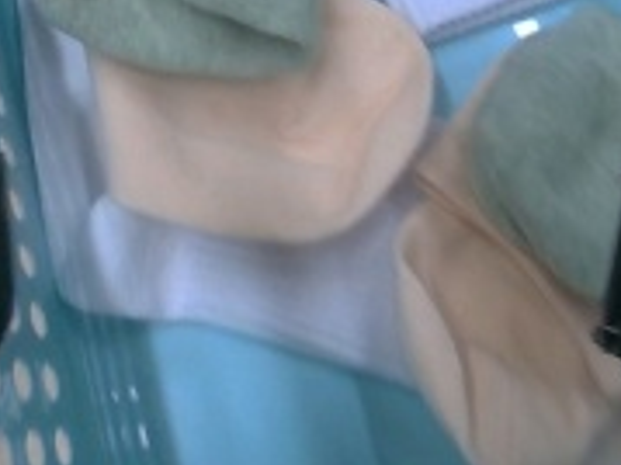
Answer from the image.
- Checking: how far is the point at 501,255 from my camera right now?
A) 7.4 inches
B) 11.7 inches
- A
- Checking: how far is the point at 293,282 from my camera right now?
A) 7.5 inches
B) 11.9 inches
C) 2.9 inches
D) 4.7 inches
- A
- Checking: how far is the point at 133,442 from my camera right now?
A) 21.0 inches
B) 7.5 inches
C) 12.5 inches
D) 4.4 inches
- B
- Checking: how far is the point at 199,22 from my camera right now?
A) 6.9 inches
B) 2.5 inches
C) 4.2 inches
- A
